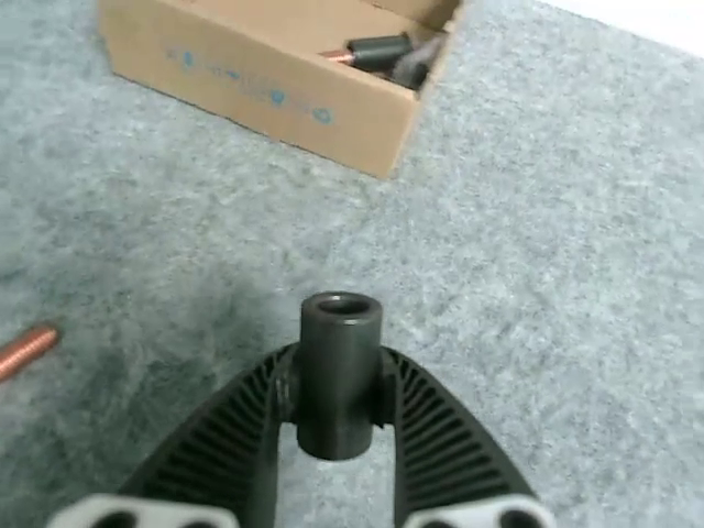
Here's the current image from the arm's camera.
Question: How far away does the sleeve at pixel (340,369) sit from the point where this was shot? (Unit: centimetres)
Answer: Roughly 10.8 centimetres from the viewpoint.

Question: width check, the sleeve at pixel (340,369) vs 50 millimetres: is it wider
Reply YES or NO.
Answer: NO.

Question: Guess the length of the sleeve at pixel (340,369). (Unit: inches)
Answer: Roughly 1.6 inches at its longest.

